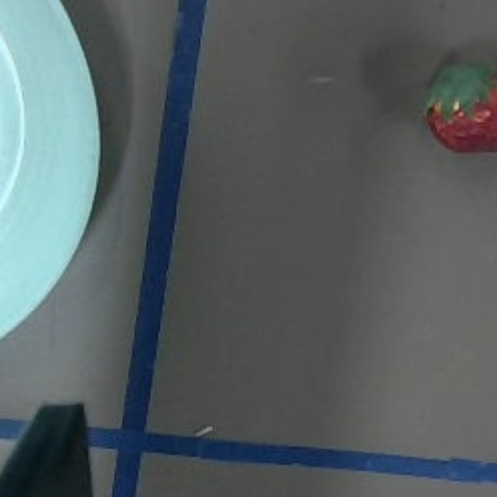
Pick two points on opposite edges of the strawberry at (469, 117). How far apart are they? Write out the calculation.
Physical size ≈ 3.0 cm
Edge pixels: (469, 65), (469, 151)
Apparent size = 151 - 65 = 86 px
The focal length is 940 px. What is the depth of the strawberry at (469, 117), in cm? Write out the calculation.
Depth = focal length · physical size / apparent size = 940 · 3.0 / 86 = 32.8 cm
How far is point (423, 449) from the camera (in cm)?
40.2
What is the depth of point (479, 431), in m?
0.400
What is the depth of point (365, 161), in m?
0.357
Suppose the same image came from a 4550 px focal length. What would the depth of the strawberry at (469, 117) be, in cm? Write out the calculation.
Depth = focal length · physical size / apparent size = 4550 · 3.0 / 86 = 158.7 cm
